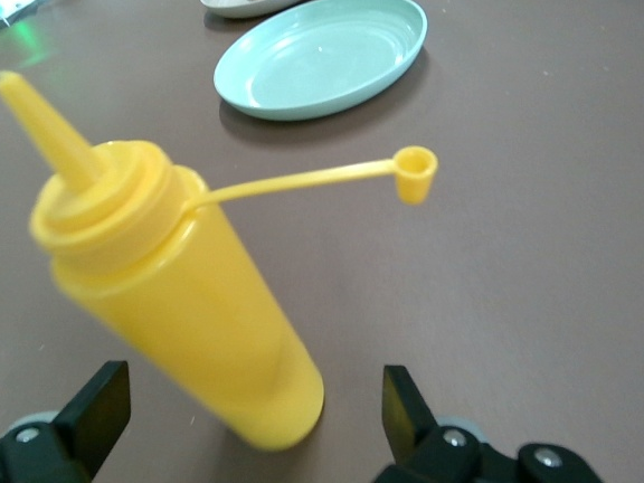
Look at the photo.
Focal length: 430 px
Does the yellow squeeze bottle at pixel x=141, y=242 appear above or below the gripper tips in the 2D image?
Above
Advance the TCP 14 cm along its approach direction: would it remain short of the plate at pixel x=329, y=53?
Yep
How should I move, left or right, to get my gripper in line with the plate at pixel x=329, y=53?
Right
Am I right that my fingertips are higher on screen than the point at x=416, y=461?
Yep
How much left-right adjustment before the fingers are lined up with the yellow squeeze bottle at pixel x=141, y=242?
Left: 2.4 cm
